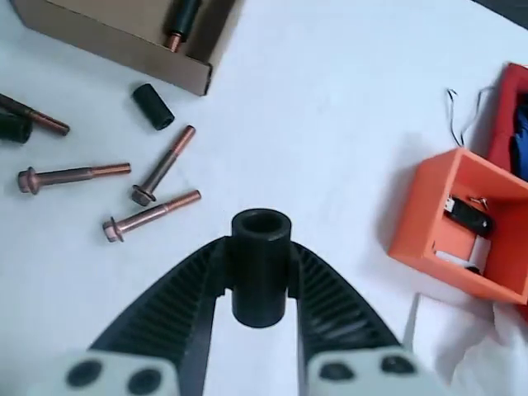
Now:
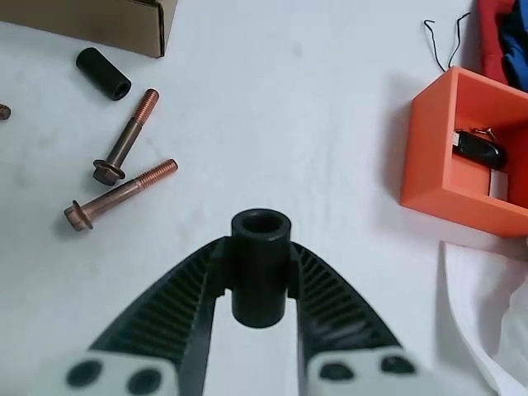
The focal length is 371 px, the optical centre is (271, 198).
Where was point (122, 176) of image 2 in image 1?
[154, 200]
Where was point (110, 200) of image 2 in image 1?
[141, 220]
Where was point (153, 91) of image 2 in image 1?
[191, 128]
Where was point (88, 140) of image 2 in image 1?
[131, 163]
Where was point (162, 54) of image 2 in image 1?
[205, 94]
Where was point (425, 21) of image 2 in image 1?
[449, 90]
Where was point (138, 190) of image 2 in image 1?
[165, 213]
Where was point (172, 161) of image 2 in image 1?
[197, 192]
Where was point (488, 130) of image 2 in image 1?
[483, 200]
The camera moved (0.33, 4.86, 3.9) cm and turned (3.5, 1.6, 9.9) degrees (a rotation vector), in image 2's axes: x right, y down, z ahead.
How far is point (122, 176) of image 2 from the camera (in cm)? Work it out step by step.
Match in image 1: (154, 200)
Lens distortion: small
Without the rotation = (154, 200) rotated by (-3.5, -1.6, -9.9) degrees = (146, 244)
Parallax in y = 244 - 176 = 68 px
Pixels from centre = 244 - 198 = 46 px
Depth = (focal length * move down - pixels from centre * move ahead) / parallax = (371 * 4.86 - 46 * 3.9) / 68 = (1803.06 - 179.4) / 68 = 1623.66 / 68 = 23.9 cm
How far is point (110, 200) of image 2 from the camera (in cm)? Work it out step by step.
Match in image 1: (141, 220)
Lens distortion: small
Without the rotation = (141, 220) rotated by (-3.5, -1.6, -9.9) degrees = (136, 266)
Parallax in y = 266 - 200 = 66 px
Pixels from centre = 266 - 198 = 68 px
Depth = (focal length * move down - pixels from centre * move ahead) / parallax = (371 * 4.86 - 68 * 3.9) / 66 = (1803.06 - 265.2) / 66 = 1537.86 / 66 = 23.3 cm
